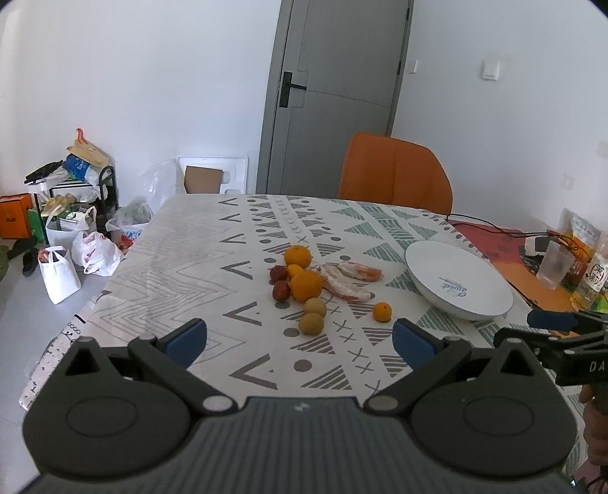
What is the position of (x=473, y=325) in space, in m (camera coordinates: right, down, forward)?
(0.258, 0.107, 0.358)

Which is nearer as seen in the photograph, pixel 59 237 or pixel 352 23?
pixel 59 237

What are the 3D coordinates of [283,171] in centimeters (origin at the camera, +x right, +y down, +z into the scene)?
(-12.1, -55.2, 184.5)

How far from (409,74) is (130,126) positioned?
1876mm

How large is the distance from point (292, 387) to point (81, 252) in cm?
155.0

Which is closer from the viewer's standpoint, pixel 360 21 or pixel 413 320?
pixel 413 320

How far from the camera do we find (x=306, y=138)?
1.756 metres

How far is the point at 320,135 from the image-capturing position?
5.787 feet

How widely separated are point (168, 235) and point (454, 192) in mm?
1337

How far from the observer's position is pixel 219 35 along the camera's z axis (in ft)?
4.210

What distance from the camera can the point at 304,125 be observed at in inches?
67.30

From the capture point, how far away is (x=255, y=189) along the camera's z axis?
187.7 cm

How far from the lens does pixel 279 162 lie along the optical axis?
5.922ft

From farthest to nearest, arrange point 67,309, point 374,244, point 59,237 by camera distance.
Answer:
point 59,237
point 67,309
point 374,244

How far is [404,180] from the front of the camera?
39.08 inches

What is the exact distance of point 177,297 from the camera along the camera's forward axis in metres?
0.327

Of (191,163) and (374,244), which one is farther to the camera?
(191,163)

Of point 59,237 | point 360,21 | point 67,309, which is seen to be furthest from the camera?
point 360,21

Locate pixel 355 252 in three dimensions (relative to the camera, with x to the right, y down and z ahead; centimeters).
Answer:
(9.4, -0.2, 48.6)

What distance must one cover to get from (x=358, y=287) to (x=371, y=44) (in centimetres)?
184.5

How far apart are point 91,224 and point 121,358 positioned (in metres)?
1.718

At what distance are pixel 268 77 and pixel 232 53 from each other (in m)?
0.283

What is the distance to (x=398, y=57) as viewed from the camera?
1.541 metres
